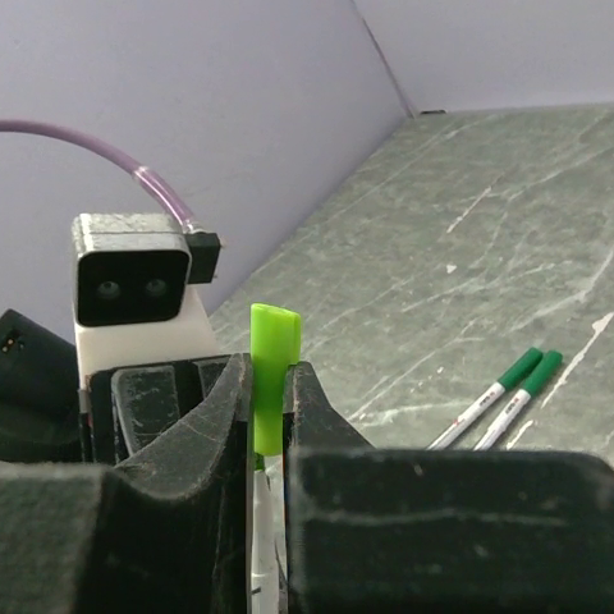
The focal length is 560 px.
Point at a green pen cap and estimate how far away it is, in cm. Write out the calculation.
Pixel: (522, 367)
Endpoints: (503, 386), (539, 350)
Size in the image = sqrt((539 - 503)^2 + (386 - 350)^2) = 51 px
Actual size ≈ 4.1 cm
Depth = focal length * actual size / size in the image = 560 * 4.1 / 51 = 45.0 cm
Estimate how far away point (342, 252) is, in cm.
73.6
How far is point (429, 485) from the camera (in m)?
0.033
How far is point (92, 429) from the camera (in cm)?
20.5
